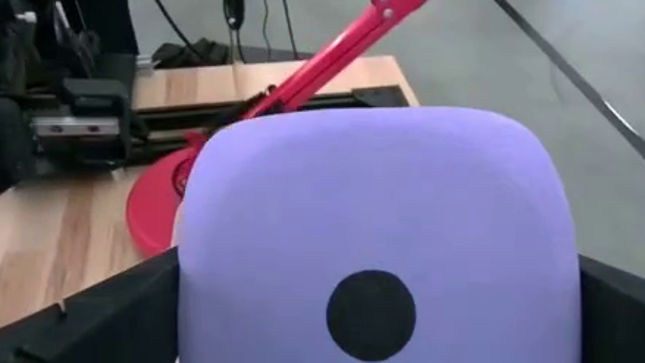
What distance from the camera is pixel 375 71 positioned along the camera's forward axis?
0.635 m

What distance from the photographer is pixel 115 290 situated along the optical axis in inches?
3.18

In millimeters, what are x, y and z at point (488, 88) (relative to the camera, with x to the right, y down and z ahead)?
(740, -413, 2132)

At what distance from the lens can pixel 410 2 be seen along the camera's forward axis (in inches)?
13.47

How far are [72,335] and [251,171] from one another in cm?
4.0

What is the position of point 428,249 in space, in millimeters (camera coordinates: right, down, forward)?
(19, 12, 88)

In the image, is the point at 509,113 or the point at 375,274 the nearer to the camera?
the point at 375,274

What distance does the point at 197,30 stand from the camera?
2.444 metres

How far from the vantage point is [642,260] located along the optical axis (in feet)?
4.929

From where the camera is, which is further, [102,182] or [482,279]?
[102,182]

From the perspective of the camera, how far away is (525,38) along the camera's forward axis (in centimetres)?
245.8

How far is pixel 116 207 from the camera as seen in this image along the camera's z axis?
0.468 m

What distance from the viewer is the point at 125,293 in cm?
8.0

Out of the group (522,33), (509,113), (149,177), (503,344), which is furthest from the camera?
(522,33)

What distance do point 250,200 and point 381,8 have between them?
287mm

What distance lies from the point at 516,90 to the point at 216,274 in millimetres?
2265

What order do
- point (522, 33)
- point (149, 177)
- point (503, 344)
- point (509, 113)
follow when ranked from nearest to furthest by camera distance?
point (503, 344) < point (149, 177) < point (509, 113) < point (522, 33)

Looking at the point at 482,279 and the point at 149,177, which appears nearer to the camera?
the point at 482,279

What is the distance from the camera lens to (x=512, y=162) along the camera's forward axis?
8.9cm

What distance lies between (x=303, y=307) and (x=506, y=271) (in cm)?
3.8

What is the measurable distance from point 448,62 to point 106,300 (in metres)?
2.363

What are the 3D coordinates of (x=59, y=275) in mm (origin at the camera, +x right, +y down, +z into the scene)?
(-227, 81, 415)
